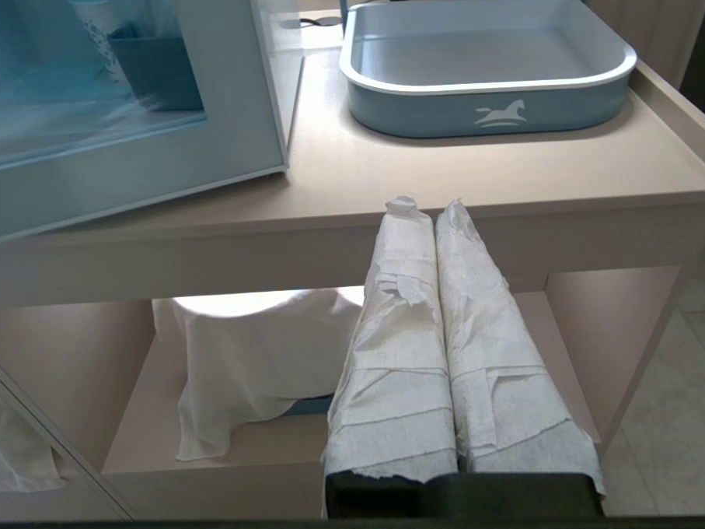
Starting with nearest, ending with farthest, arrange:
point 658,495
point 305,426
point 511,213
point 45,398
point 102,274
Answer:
1. point 511,213
2. point 102,274
3. point 45,398
4. point 305,426
5. point 658,495

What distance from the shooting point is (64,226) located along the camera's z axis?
1.643ft

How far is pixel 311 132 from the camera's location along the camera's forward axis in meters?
0.592

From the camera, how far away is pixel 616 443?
118.9 cm

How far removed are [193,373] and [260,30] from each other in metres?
0.553

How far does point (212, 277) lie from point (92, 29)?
31.0cm

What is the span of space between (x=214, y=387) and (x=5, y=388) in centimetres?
26.9

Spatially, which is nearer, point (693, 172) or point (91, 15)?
point (693, 172)

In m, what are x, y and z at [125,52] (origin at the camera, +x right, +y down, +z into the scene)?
(-0.219, -0.205, 0.502)

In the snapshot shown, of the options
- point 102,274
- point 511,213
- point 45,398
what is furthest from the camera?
point 45,398

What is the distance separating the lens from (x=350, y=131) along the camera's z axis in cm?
58.7

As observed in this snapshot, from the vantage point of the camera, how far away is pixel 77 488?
0.874 meters

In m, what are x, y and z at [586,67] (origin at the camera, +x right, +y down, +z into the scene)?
(0.320, -0.270, 0.666)

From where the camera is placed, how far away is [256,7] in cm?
41.9

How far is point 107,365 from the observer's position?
88.8cm

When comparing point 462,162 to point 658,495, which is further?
point 658,495

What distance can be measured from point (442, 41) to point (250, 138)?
43.9cm

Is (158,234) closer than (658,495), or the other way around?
(158,234)

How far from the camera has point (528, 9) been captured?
77.3 centimetres

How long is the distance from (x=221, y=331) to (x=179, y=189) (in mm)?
308

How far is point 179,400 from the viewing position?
93.5 centimetres

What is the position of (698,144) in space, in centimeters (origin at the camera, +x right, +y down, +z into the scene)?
(35.2, -12.3, 48.7)

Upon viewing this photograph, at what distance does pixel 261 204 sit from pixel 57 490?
27.86 inches
